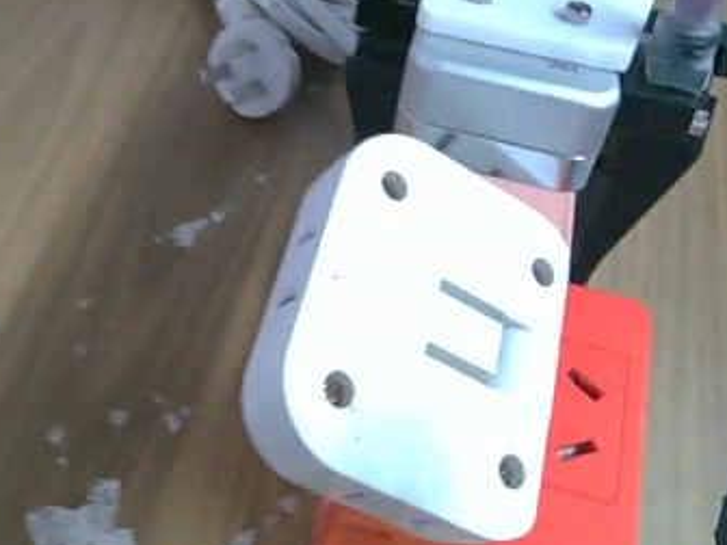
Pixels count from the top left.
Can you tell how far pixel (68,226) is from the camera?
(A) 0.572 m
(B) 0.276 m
(B)
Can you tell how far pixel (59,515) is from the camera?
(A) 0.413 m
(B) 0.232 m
(B)
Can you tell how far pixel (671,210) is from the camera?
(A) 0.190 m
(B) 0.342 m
(B)
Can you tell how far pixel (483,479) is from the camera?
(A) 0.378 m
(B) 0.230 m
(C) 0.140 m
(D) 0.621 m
(C)
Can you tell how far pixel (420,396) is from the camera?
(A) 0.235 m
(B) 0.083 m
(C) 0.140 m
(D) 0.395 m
(C)
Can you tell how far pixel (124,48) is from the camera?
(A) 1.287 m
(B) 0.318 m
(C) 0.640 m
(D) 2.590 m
(B)
